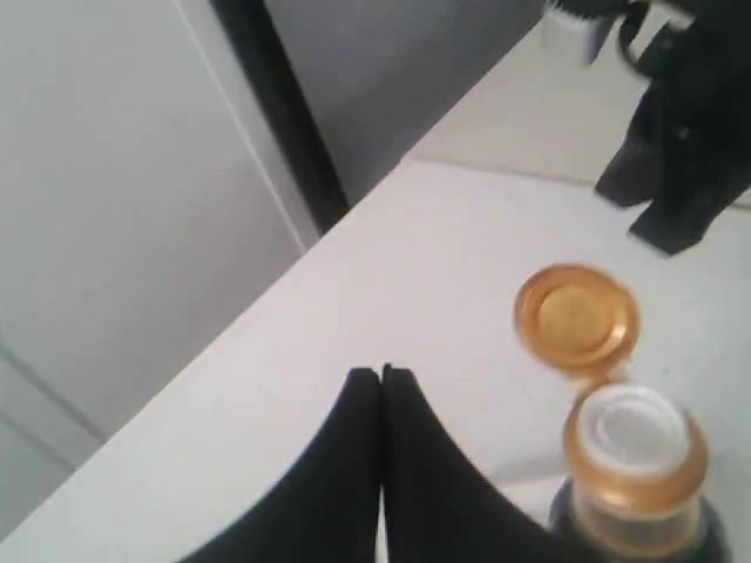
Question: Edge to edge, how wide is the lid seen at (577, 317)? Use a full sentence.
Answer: A gripper closing on the lid seen at (577, 317) needs an opening of about 4.2 centimetres.

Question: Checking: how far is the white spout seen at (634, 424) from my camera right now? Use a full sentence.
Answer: From where the picture was taken, the white spout seen at (634, 424) is about 19.3 centimetres away.

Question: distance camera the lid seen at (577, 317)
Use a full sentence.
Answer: The depth of the lid seen at (577, 317) is 19.8 centimetres.

